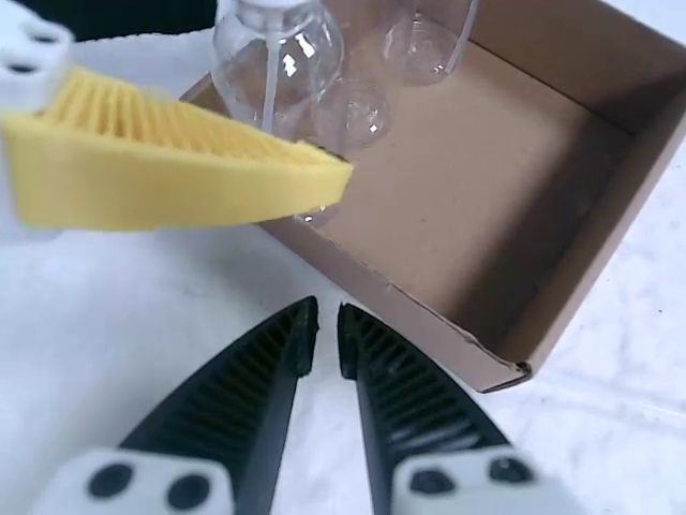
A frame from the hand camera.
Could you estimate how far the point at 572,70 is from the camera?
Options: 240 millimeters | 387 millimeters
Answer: 240 millimeters
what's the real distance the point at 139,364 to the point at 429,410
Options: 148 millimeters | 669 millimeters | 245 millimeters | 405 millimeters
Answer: 148 millimeters
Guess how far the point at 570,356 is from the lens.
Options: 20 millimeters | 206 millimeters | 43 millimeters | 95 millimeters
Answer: 206 millimeters
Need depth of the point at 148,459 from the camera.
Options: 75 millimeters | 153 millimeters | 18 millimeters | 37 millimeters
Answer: 75 millimeters
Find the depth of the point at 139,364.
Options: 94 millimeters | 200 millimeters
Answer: 200 millimeters
